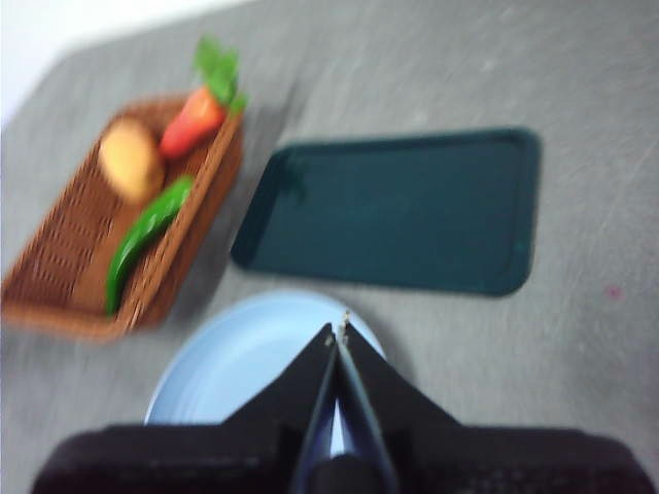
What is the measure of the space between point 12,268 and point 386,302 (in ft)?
1.22

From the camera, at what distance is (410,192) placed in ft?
1.35

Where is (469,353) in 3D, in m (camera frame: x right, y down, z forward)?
(0.091, 0.075, 0.324)

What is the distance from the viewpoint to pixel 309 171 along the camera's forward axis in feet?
1.55

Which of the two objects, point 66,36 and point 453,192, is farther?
point 66,36

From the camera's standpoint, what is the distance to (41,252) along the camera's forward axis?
475mm

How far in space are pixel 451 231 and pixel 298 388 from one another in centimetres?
30.4

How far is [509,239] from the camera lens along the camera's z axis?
0.35m

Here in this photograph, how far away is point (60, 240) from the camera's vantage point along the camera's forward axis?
1.605 ft

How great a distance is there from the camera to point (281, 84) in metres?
0.58

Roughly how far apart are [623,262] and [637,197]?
56 millimetres

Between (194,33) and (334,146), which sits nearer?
(334,146)

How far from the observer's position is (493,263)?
34.8 cm

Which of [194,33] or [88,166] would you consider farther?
[194,33]

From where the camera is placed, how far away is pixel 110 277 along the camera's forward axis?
1.485 feet

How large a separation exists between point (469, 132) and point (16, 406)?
1.651 feet

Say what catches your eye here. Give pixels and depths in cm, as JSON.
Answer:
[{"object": "blue plate", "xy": [238, 360], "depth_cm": 39.2}]

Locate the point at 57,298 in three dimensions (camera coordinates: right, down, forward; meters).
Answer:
(-0.289, 0.055, 0.481)
